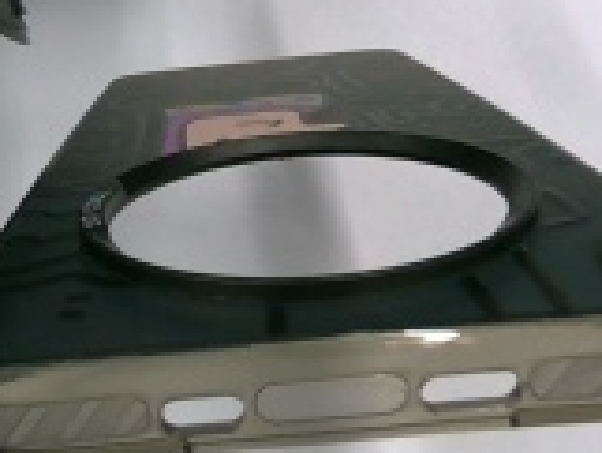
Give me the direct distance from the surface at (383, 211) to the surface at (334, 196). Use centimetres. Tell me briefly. Approximately 1.6 cm.
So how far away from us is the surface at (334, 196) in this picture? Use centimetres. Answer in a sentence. The surface at (334, 196) sits about 26.8 cm away.
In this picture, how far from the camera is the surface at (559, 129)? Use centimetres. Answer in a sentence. It's 28.5 cm away.
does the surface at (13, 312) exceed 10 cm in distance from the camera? No.
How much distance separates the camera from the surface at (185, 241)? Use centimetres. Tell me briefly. 25.7 cm, roughly.
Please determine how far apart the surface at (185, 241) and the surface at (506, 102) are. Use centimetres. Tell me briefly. Around 12.4 cm.
